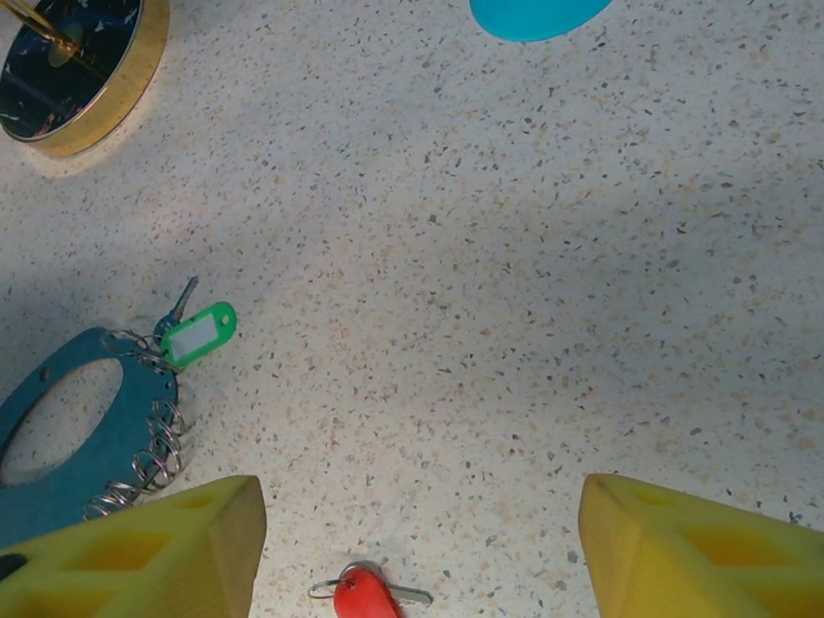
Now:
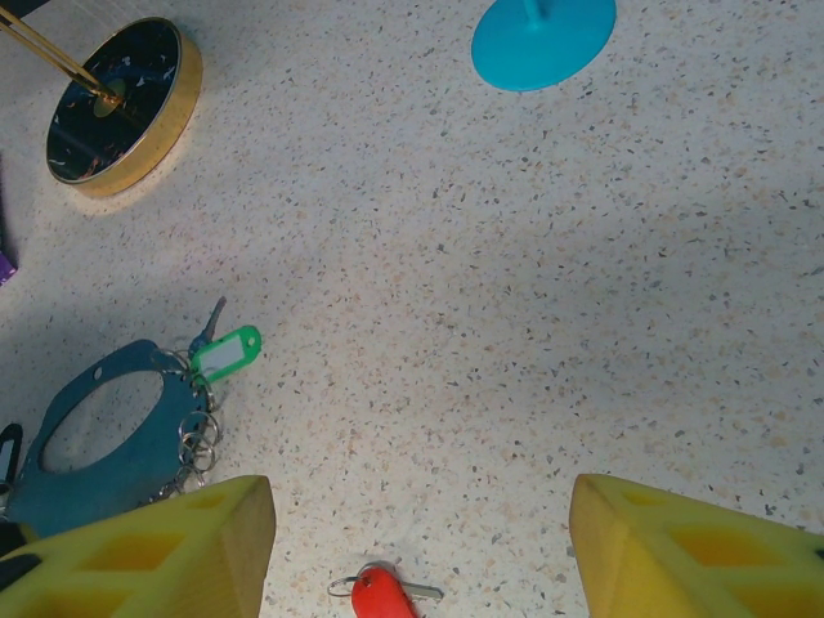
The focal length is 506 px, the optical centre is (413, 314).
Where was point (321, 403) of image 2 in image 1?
[301, 389]
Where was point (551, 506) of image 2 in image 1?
[552, 507]
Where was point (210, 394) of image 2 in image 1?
[180, 379]
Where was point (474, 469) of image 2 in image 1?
[467, 464]
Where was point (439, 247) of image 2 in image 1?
[431, 218]
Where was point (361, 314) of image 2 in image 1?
[344, 292]
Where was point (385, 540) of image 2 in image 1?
[370, 538]
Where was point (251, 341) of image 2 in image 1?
[225, 320]
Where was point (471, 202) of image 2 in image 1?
[467, 168]
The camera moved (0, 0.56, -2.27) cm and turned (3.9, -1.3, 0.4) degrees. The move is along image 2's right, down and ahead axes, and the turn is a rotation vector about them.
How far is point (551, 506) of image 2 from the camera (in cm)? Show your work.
Match in image 1: (552, 507)
Lens distortion: small
Corrected for the turn = (552, 507) rotated by (-3.9, 1.3, -0.4) degrees = (570, 548)
Parallax in y = 548 - 506 = 42 px
Pixels from centre = 548 - 314 = 234 px
Depth = (focal length * move down - pixels from centre * move ahead) / parallax = (506 * 0.56 - 234 * (-2.27)) / 42 = (283.36 - (-531.18)) / 42 = 814.54 / 42 = 19.4 cm
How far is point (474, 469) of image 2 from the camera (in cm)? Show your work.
Match in image 1: (467, 464)
Lens distortion: small
Corrected for the turn = (467, 464) rotated by (-3.9, 1.3, -0.4) degrees = (481, 502)
Parallax in y = 502 - 469 = 33 px
Pixels from centre = 502 - 314 = 188 px
Depth = (focal length * move down - pixels from centre * move ahead) / parallax = (506 * 0.56 - 188 * (-2.27)) / 33 = (283.36 - (-426.76)) / 33 = 710.12 / 33 = 21.5 cm
